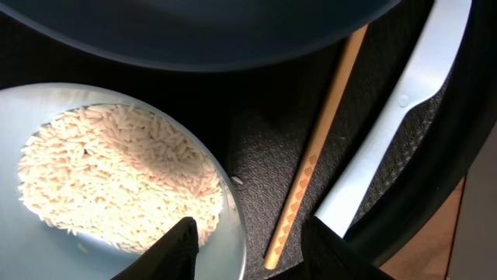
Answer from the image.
Input: Suppose the arm on whichever side of the frame is closer handles the rice at 116,171. Is that the right-side arm?
Output: No.
Input: In standard pixel coordinates, does the tan chopstick at 315,155 have a larger x-coordinate than the spoon at 396,117?
Output: No.
Input: If this photo were printed on thin paper and held up to a light, would the rice at 116,171 look to the left or right of the tan chopstick at 315,155 when seen from the back?
Output: Right.
